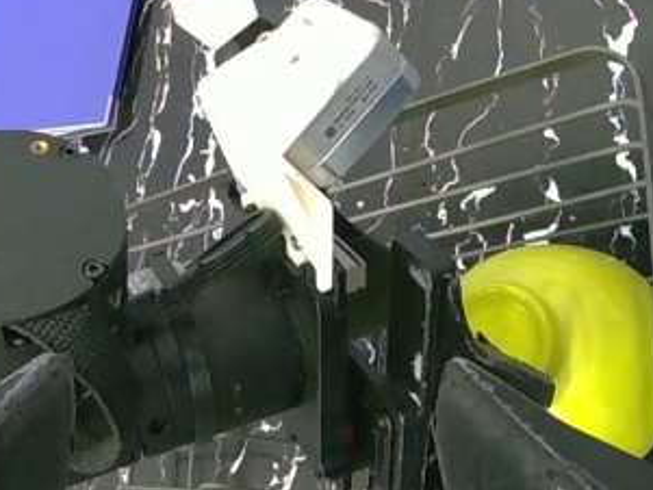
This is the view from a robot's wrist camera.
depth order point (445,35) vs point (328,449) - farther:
point (445,35)
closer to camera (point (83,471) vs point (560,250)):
point (83,471)
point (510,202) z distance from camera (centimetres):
46.4
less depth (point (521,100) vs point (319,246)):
point (319,246)
